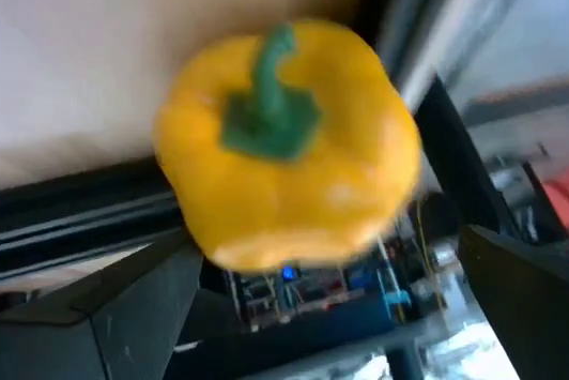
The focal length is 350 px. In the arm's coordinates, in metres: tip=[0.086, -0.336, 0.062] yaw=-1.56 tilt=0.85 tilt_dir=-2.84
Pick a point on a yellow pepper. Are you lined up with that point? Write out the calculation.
Yellow pepper: at (289, 139)
Where the gripper would land if lowered straight down: (278, 70)
Gap right in the image: about -0.009 m (measured in the arm's xy plane; from this camera angle, the point appears right of the landing spot)
Gap up in the image: about 0.029 m (measured in the arm's xy plane; from this camera angle, the point appears below the landing spot)
Image right, in the arm's axes = (cos(yaw), sin(yaw)) = (cos(-1.56), sin(-1.56)) = (0.011, -1.000)
Image up, in the arm's axes = (-sin(yaw), cos(yaw)) = (1.000, 0.011)
Move = gap right * image right + gap up * image up = -0.009 * (0.011, -1.000) + 0.029 * (1.000, 0.011) = (0.029, 0.009) m
New position = tip + move = (0.086, -0.336) + (0.029, 0.009) = (0.115, -0.327) m
Distance to move = sqrt(0.029^2 + 0.009^2) = 0.030 m
Lined up (within 0.02 m)? 0.030 >= 0.02, so no
